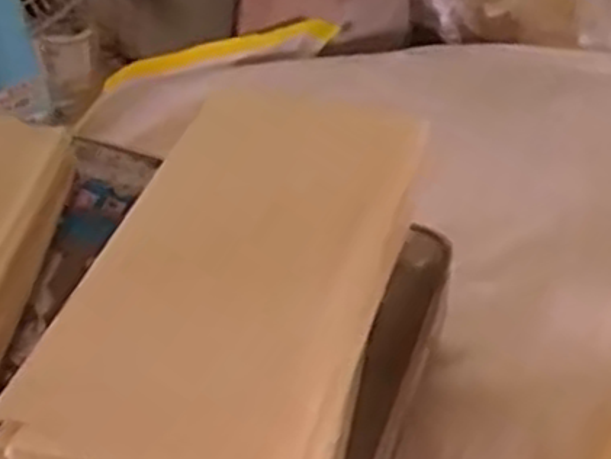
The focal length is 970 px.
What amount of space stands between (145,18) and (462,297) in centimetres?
65.5

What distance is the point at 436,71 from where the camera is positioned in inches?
36.45

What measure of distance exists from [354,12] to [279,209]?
0.58 metres

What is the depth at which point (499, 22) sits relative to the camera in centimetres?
101.7

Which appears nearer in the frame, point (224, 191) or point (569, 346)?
point (224, 191)

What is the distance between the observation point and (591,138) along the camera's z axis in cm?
81.9

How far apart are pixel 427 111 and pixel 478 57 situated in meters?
0.16

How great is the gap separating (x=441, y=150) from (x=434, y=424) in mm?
271

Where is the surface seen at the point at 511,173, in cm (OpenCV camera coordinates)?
(15.3, -4.4, 77.2)

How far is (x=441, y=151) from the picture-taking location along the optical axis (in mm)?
778

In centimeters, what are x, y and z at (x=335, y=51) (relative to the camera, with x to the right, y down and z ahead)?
(2.9, -17.7, 97.3)

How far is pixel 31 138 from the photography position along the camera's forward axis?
0.58 meters

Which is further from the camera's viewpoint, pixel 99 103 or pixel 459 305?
pixel 99 103

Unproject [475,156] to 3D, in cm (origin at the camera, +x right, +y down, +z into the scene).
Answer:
(12.9, -5.8, 78.4)

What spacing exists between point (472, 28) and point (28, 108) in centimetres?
48.6

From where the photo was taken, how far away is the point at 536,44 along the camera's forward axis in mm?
980

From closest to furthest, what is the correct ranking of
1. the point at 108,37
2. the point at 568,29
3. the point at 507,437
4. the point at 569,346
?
the point at 507,437, the point at 569,346, the point at 568,29, the point at 108,37

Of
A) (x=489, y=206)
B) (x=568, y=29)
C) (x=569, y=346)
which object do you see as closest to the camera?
(x=569, y=346)

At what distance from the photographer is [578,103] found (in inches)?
34.11

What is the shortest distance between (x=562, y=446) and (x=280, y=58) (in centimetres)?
48.3

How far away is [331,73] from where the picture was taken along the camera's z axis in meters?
0.91

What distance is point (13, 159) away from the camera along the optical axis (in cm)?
55.6

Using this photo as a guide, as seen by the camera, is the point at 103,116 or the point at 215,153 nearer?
the point at 215,153
